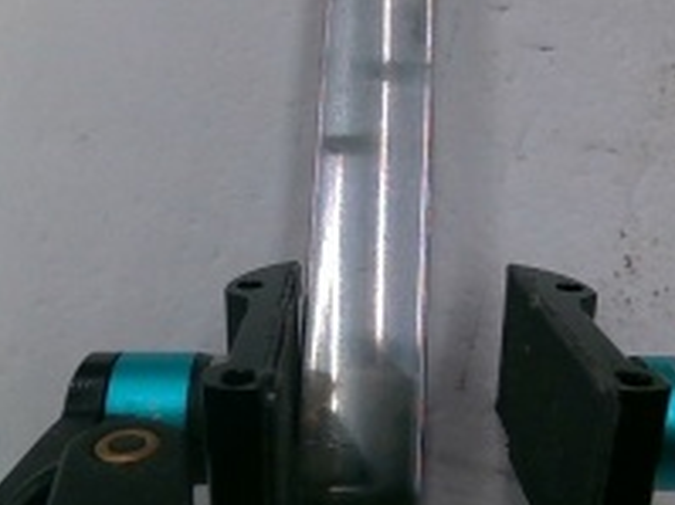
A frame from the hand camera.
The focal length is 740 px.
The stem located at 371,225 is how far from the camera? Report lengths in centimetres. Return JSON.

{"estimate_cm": 11.1}

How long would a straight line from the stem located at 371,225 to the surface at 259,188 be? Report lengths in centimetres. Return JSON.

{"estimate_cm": 2.1}

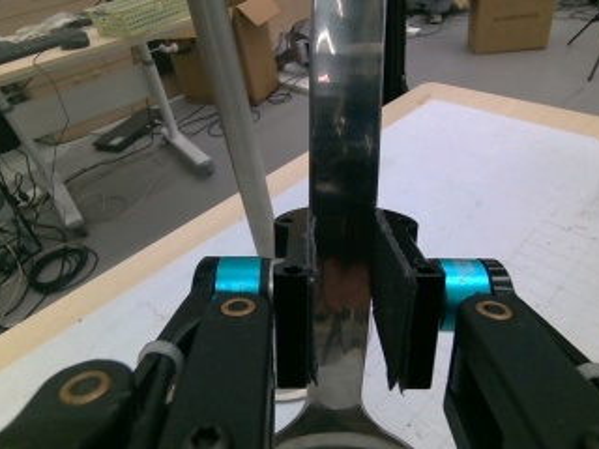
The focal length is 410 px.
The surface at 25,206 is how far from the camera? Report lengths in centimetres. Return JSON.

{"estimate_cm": 176.8}

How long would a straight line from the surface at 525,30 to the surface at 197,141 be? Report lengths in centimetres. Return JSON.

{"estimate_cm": 197.3}

